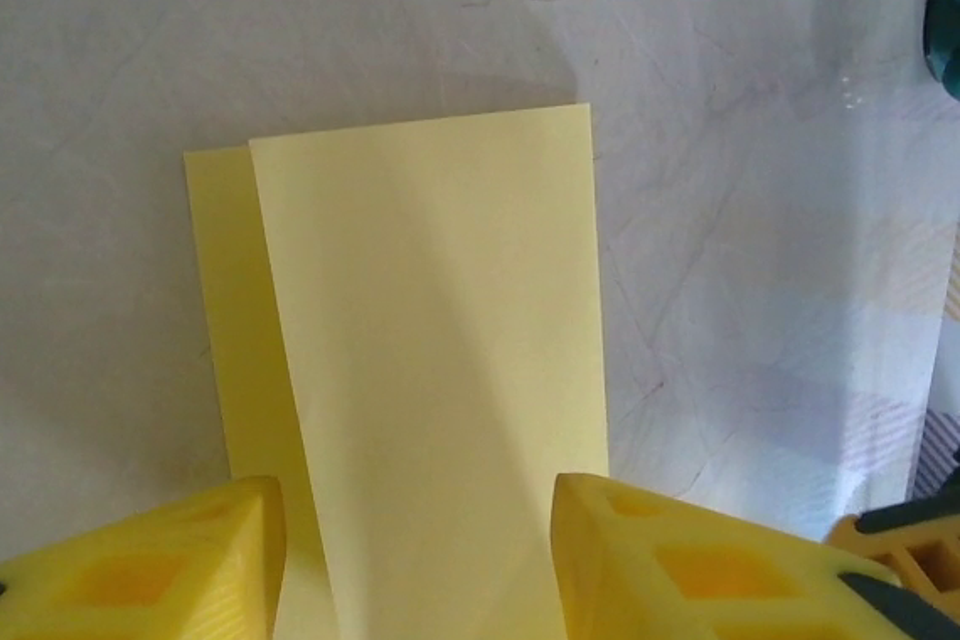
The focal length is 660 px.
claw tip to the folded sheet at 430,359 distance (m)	0.03
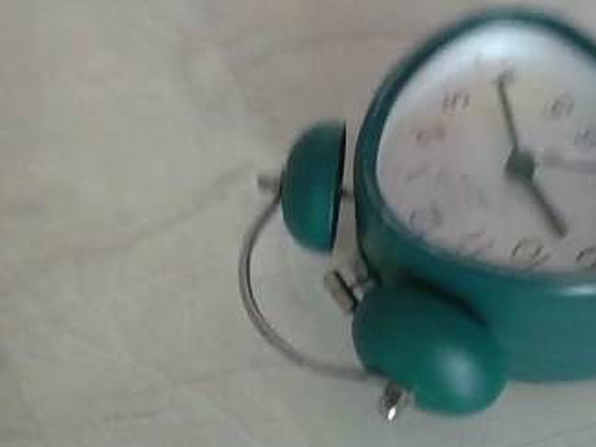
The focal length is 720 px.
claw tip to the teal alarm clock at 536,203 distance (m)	0.11
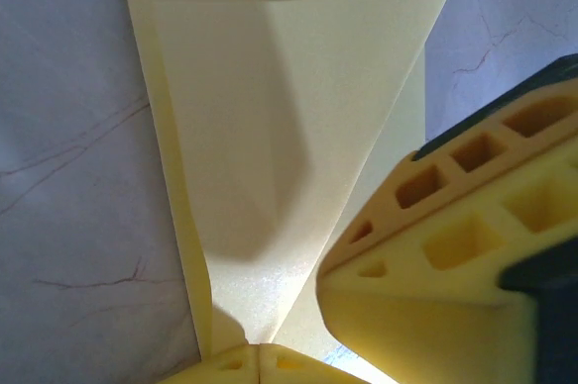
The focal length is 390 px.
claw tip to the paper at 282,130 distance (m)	0.06
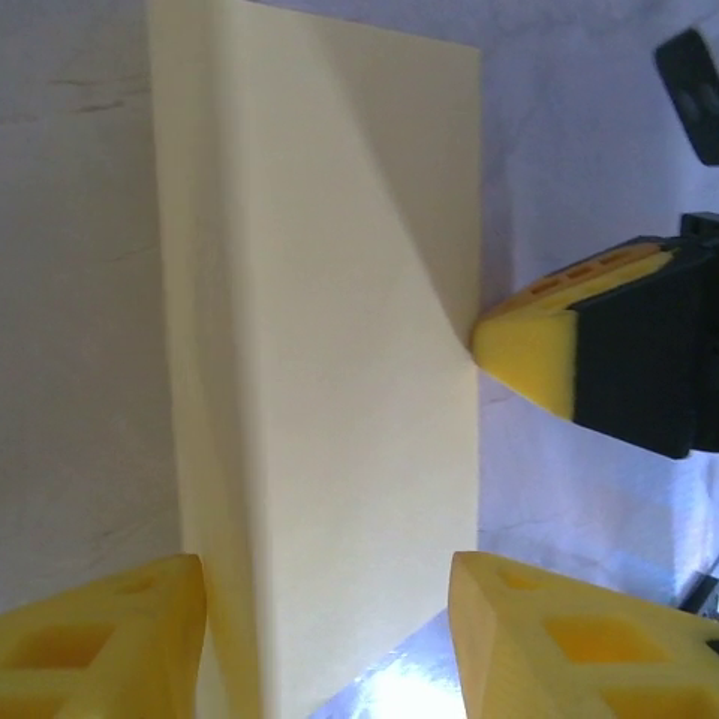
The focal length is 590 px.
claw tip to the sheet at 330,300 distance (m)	0.08
